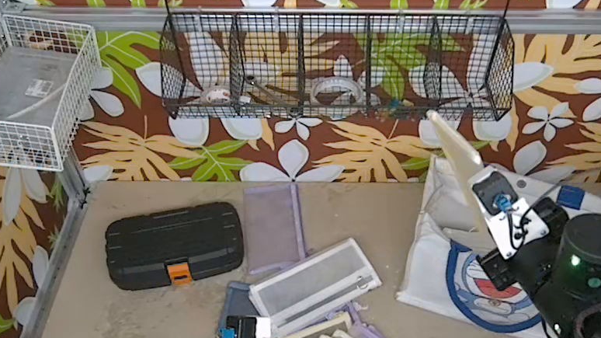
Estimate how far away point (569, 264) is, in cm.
48.2
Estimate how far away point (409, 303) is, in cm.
104.8
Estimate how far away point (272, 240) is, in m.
1.144
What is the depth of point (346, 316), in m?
1.007
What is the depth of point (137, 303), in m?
1.052
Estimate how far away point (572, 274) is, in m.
0.485
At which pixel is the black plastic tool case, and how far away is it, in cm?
(168, 247), 105.0 cm
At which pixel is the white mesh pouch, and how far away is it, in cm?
(339, 273), 104.6 cm
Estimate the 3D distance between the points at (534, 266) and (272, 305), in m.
0.544
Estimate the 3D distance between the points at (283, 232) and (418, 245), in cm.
31.0
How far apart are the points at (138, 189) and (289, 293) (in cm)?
46.2
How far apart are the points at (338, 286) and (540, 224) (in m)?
0.508
